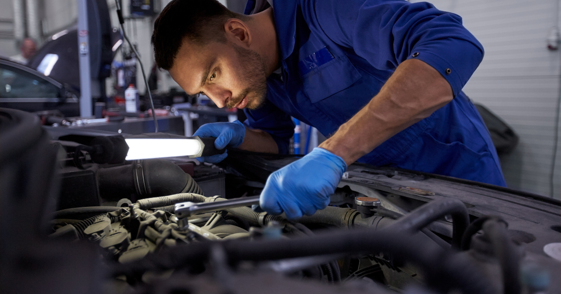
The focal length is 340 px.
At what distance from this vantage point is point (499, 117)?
3352 mm

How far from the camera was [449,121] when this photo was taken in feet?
4.55

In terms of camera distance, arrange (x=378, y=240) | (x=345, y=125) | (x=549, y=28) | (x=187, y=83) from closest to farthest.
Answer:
(x=378, y=240)
(x=345, y=125)
(x=187, y=83)
(x=549, y=28)

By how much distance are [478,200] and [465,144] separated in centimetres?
48

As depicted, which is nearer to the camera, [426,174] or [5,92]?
[426,174]

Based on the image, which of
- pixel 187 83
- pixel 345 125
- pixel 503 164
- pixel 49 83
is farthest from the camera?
pixel 49 83

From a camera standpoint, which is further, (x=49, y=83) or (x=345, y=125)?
(x=49, y=83)

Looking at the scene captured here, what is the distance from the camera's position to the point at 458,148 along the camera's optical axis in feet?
4.40

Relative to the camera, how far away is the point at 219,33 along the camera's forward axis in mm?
1364

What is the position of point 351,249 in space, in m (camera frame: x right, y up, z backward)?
(0.08, -0.12, -0.40)

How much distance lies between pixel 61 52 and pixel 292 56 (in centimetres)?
553

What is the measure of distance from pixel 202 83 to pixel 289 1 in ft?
1.70

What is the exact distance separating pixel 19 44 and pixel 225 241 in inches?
443

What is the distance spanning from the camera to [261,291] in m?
0.38

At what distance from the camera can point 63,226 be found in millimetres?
805

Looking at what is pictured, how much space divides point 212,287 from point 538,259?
52 centimetres

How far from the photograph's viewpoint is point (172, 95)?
468cm

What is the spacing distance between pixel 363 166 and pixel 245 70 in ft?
2.04

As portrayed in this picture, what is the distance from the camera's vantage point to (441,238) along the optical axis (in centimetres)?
78

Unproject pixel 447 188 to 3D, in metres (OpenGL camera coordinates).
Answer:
(0.51, -0.13, -1.03)

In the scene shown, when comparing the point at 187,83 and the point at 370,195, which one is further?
the point at 187,83

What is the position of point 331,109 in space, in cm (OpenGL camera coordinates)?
(23, 17, -151)

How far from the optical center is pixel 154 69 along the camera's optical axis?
663 cm
